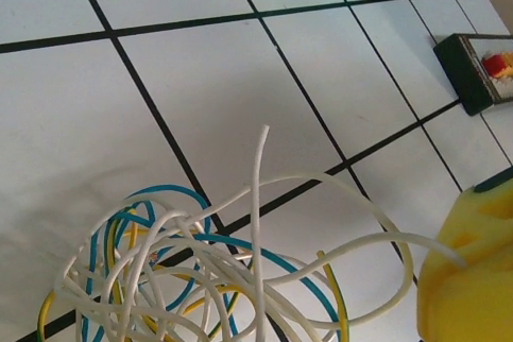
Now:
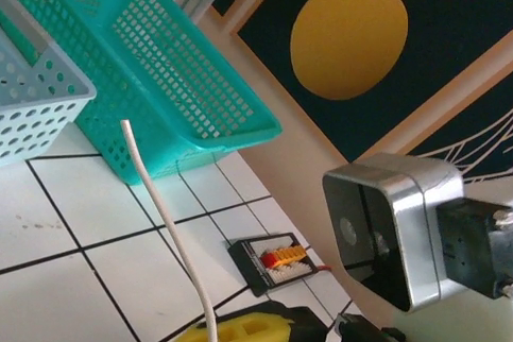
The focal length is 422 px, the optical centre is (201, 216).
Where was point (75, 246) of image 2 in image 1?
[251, 10]
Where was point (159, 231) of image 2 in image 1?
[351, 8]
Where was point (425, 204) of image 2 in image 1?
out of view
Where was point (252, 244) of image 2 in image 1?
[471, 42]
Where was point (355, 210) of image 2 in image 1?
moved
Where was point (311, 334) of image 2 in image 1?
moved
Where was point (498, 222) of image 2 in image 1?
out of view
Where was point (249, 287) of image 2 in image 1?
[460, 101]
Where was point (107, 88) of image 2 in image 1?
out of view
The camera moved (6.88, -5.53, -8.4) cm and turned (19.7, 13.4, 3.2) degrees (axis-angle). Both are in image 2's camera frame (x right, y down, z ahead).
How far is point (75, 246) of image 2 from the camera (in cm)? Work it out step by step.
Same point in image 1: (251, 10)
Lens distortion: small
Without the rotation = (251, 10) rotated by (-19.7, -13.4, -3.2) degrees = (144, 170)
Disparity in y = 170 - 246 = -76 px
Pixels from centre = 170 - 216 = -46 px
Depth = (focal length * move down - pixels from centre * move ahead) / disparity = (422 * (-5.53) - (-46) * (-8.4)) / (-76) = (-2333.66 - 386.4) / (-76) = -2720.06 / (-76) = 35.8 cm
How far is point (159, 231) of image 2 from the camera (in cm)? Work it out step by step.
Same point in image 1: (351, 8)
Lens distortion: small
Without the rotation = (351, 8) rotated by (-19.7, -13.4, -3.2) degrees = (231, 169)
Disparity in x = 231 - 159 = 72 px
Pixels from centre = 231 - 201 = 30 px
Depth = (focal length * move right - pixels from centre * move ahead) / disparity = (422 * 6.88 - 30 * (-8.4)) / 72 = (2903.36 - (-252)) / 72 = 3155.36 / 72 = 43.8 cm
